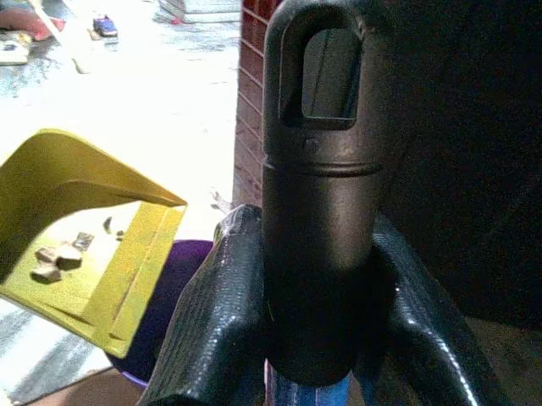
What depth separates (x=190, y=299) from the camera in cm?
6.1

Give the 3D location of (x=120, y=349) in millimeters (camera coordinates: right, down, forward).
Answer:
(-199, 196, 457)

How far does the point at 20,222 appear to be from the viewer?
50.7 centimetres

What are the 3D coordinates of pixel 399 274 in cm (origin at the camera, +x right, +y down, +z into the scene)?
(2.3, 1.3, 6.3)

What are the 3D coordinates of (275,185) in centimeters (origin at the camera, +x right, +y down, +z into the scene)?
(0.1, -0.3, 6.3)

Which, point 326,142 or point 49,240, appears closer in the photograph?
point 326,142

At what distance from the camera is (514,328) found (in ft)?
3.04

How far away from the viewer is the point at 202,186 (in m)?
1.21

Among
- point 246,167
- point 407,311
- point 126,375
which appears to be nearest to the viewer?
point 407,311

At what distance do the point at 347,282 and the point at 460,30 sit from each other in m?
0.53

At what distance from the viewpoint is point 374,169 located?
2.40 inches

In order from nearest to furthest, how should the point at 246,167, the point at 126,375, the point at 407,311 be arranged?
the point at 407,311 → the point at 126,375 → the point at 246,167

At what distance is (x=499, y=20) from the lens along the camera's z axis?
0.45m

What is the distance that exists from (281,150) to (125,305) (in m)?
0.50

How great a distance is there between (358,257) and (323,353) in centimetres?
2.4

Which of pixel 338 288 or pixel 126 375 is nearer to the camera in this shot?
pixel 338 288

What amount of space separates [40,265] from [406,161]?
1.980 feet

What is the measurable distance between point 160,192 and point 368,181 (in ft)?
1.91

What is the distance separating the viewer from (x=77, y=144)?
0.52m

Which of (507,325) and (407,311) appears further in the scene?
(507,325)

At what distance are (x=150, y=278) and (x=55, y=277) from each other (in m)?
0.12

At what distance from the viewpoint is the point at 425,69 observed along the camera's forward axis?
0.51 meters

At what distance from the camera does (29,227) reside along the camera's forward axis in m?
0.51
